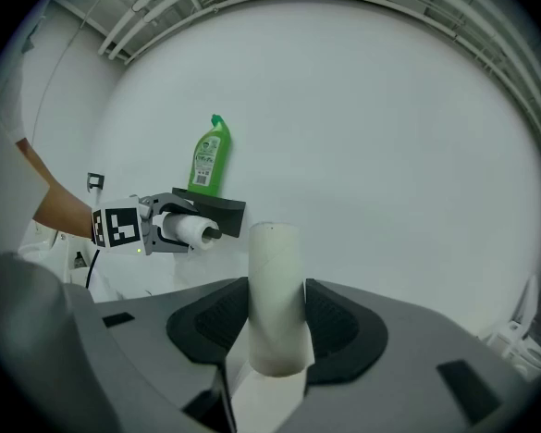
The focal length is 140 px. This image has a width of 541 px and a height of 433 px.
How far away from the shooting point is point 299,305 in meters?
0.097

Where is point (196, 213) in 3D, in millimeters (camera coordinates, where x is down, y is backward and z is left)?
(-6, -300, 169)

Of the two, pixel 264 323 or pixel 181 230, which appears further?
pixel 181 230

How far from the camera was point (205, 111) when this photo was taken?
1.253 ft

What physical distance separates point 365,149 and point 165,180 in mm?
635

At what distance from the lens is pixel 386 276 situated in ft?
0.930

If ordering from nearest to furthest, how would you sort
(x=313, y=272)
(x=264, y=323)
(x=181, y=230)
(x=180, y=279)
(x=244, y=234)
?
(x=264, y=323) < (x=181, y=230) < (x=313, y=272) < (x=244, y=234) < (x=180, y=279)

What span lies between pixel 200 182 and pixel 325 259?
369mm

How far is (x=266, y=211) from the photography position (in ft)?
1.135

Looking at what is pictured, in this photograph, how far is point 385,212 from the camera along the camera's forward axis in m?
0.281

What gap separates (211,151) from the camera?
328 millimetres

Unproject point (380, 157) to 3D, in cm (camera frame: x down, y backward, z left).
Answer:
(-14.6, -27.7, -27.7)

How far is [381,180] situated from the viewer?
0.919 ft

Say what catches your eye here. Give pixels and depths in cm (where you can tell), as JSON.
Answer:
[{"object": "bare cardboard tube", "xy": [276, 272], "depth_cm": 9.8}, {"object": "holder", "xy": [222, 211]}]

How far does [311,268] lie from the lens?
32.7 centimetres

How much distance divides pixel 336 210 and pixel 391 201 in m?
0.149

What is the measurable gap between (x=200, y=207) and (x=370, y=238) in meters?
0.465

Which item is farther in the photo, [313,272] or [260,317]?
[313,272]
